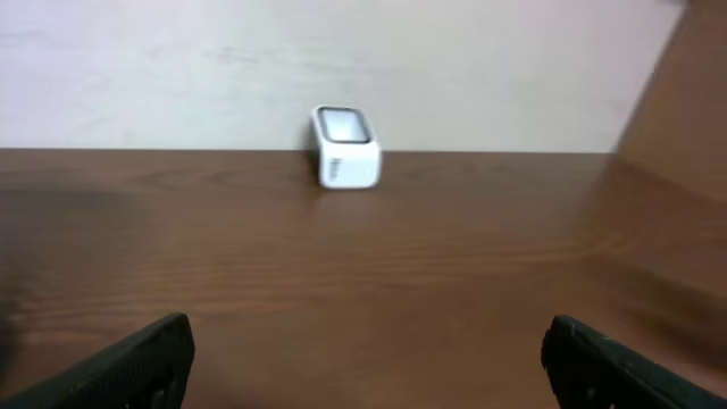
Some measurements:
z offset pixel (x=669, y=234) from pixel (x=601, y=353)	53.5 cm.
z offset pixel (x=552, y=102) from pixel (x=353, y=135)	26.3 cm.
z offset pixel (x=536, y=249) from pixel (x=123, y=259)	14.9 cm.
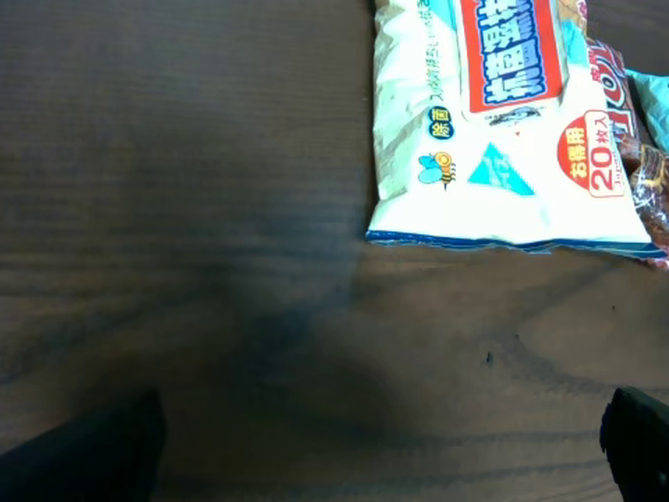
z offset pixel (x=46, y=60) from pixel (x=24, y=338)	4.5 cm.
